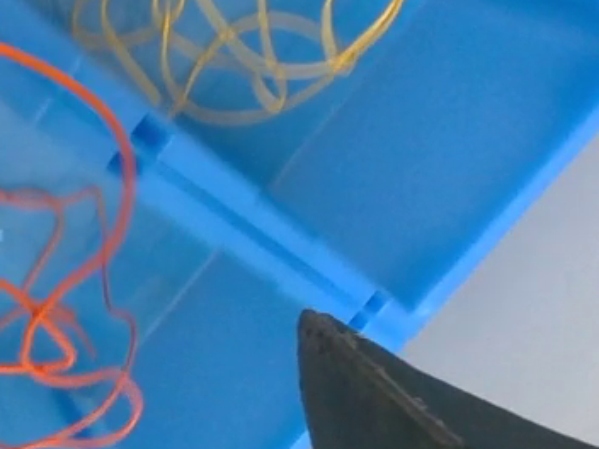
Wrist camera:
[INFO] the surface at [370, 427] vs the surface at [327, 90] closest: The surface at [370, 427]
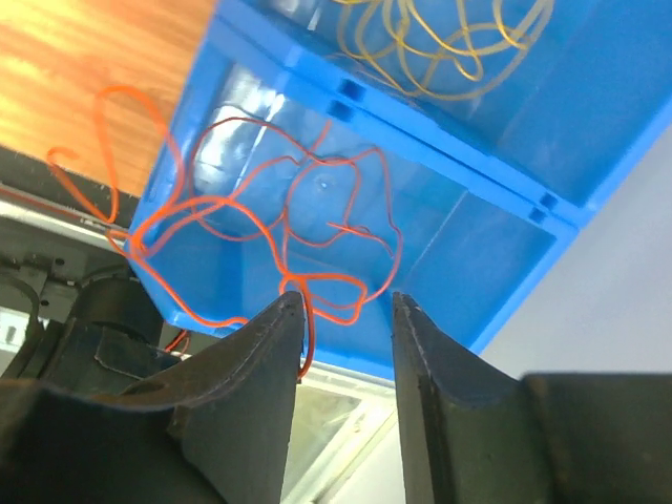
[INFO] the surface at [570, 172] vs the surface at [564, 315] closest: The surface at [570, 172]
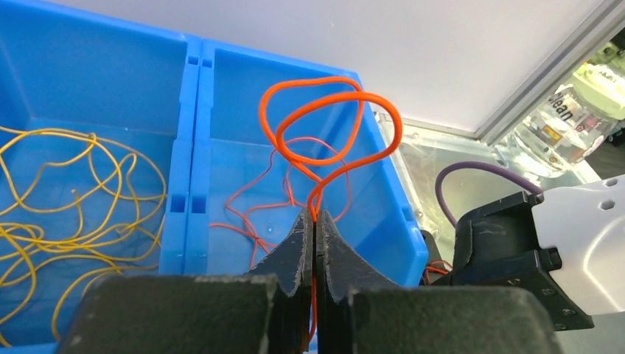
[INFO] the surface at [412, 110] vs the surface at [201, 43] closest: The surface at [201, 43]
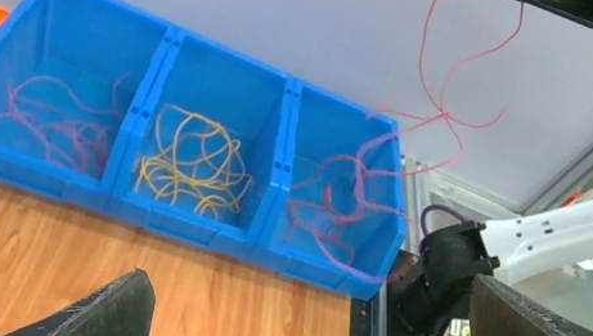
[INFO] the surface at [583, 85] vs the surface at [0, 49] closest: The surface at [0, 49]
